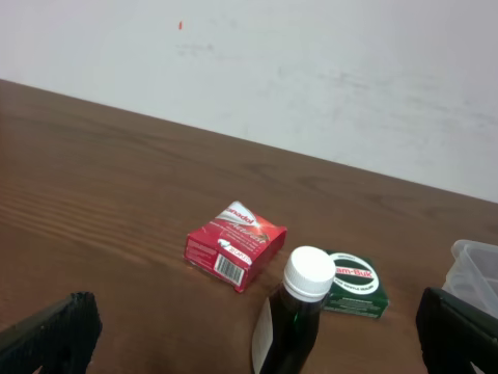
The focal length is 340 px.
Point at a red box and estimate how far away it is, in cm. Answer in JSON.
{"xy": [232, 245], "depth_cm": 31.8}
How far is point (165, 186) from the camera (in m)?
0.45
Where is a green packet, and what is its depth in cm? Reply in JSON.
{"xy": [357, 297], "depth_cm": 31.5}
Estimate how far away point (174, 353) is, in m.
0.26
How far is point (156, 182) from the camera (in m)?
0.45
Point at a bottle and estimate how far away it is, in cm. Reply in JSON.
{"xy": [287, 322], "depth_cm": 21.4}
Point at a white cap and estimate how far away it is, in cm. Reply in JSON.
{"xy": [311, 266], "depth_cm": 20.4}
